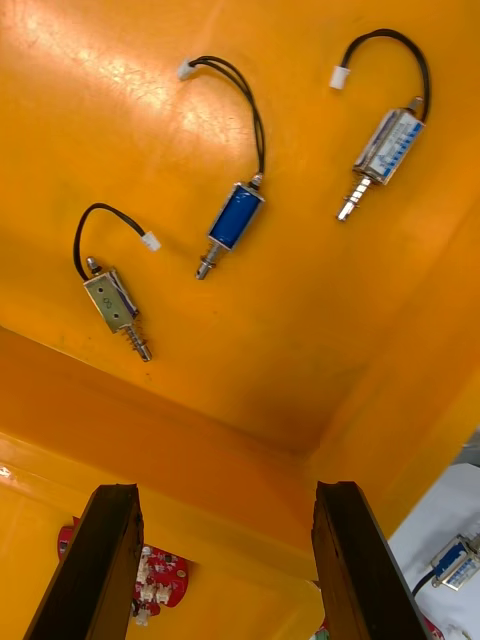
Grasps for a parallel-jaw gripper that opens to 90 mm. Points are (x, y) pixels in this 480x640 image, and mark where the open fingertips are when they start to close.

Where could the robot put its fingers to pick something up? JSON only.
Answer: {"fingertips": [[326, 46], [367, 72]]}

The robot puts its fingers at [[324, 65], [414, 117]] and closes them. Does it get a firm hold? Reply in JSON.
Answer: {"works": false, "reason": "blocked"}

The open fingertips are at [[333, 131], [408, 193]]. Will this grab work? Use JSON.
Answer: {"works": true}

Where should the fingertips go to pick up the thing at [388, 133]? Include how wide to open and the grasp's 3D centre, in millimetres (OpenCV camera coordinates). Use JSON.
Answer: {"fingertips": [[336, 149], [399, 190]], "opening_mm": 37, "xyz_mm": [66, -67, 186]}

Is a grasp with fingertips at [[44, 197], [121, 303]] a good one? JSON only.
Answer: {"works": false, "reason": "blocked"}

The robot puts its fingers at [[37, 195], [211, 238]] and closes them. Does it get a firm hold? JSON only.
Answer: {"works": false, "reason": "blocked"}

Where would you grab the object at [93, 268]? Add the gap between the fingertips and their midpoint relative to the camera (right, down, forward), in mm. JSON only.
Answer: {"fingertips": [[70, 205], [162, 271]], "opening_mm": 54, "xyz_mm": [-56, -35, 194]}

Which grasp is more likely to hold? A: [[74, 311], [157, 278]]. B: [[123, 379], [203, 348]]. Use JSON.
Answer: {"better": "A", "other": "slips"}

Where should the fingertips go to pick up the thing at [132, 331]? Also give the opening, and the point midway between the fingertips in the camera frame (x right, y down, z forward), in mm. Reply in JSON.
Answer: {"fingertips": [[91, 321], [150, 288]], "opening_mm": 38, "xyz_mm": [-58, -3, 208]}

